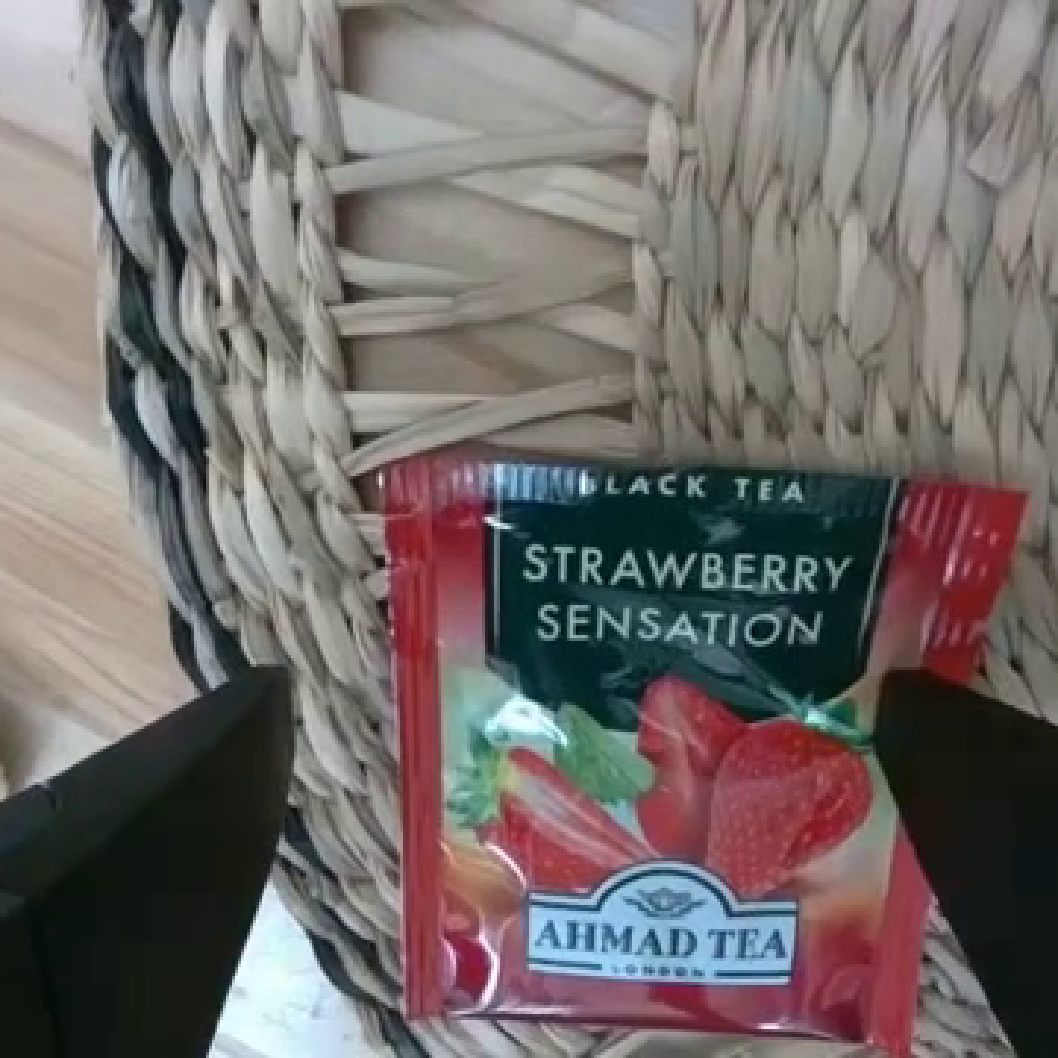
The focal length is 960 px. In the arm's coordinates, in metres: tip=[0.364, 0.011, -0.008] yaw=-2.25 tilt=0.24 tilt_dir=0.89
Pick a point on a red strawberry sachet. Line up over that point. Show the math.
Red strawberry sachet: pixel (689, 747)
Spot straight below the gripper: (593, 696)
Offset right in the picture ~ 0.011 m
Offset up in the picture ~ -0.003 m
Picture right, in the arm's axes = (cos(yaw), sin(yaw)) = (cos(-2.25), sin(-2.25)) = (-0.628, -0.778)
Picture up, in the arm's axes = (-sin(yaw), cos(yaw)) = (0.778, -0.628)
Move = offset right * picture right + offset up * picture up = 0.011 * (-0.628, -0.778) + (-0.003) * (0.778, -0.628) = (-0.009, -0.007) m
New position = tip + move = (0.364, 0.011) + (-0.009, -0.007) = (0.355, 0.004) m
Distance to move = sqrt((-0.009)**2 + (-0.007)**2) = 0.011 m
Lined up already (within 0.02 m)? 0.011 < 0.02, so yes
